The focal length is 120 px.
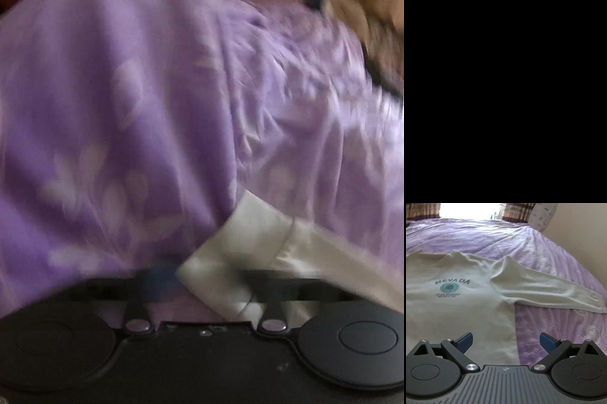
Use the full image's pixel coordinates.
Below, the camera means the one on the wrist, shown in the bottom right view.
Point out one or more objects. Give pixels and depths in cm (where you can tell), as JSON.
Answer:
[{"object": "wall", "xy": [598, 241]}, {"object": "white long-sleeved shirt", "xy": [443, 311], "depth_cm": 20.3}, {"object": "patterned pillow", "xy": [544, 216], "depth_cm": 135.0}, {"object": "purple bedsheet", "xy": [559, 326], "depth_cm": 23.4}]

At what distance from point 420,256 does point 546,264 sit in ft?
1.62

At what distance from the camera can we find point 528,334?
210mm

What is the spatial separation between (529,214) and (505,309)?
1936 millimetres

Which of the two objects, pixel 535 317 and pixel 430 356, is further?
pixel 535 317

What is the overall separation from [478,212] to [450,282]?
2.47 metres

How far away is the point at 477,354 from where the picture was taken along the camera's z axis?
0.17 metres

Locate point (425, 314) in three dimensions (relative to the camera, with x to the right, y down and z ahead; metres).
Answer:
(-0.161, 0.020, 0.187)

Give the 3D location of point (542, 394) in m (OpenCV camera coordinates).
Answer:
(0.015, 0.039, 0.036)

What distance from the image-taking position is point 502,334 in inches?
7.90

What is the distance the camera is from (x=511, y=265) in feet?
1.12

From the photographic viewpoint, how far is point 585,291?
0.36 metres

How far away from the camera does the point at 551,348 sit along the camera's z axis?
0.10m

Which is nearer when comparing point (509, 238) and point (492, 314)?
point (492, 314)

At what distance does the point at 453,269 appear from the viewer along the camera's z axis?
1.002ft

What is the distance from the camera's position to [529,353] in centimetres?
18.4

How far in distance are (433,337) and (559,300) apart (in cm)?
30.3

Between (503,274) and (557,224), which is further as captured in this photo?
(557,224)
